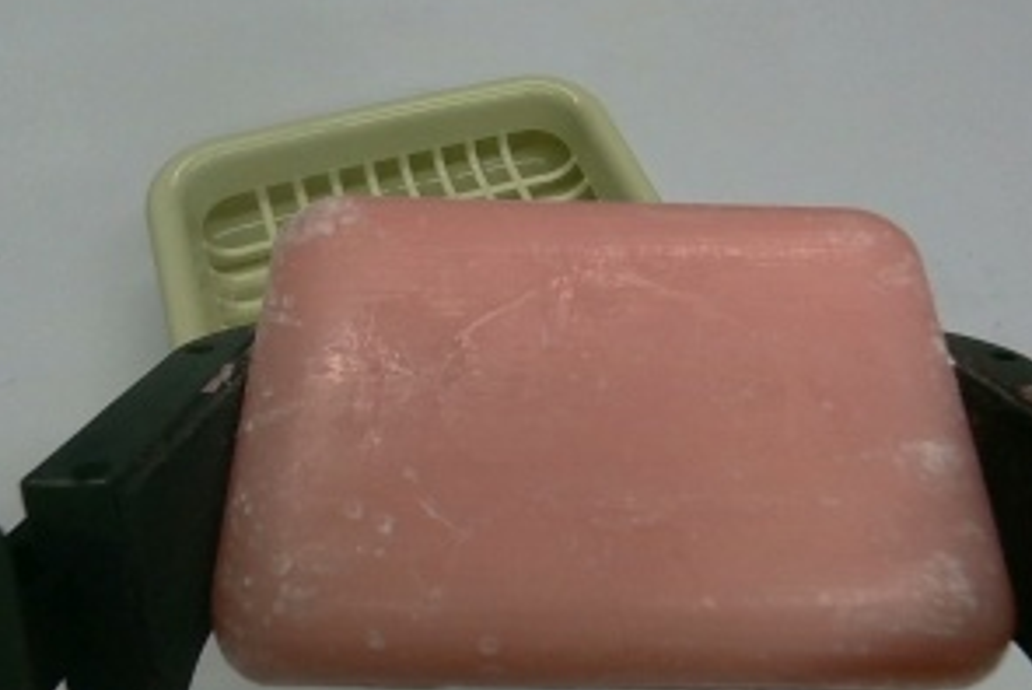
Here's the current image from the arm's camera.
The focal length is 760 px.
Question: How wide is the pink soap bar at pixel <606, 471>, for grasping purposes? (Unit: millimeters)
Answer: 46 mm

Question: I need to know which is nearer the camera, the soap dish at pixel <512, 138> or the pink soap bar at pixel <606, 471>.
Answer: the pink soap bar

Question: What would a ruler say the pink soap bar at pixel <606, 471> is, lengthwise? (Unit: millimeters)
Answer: 69 mm

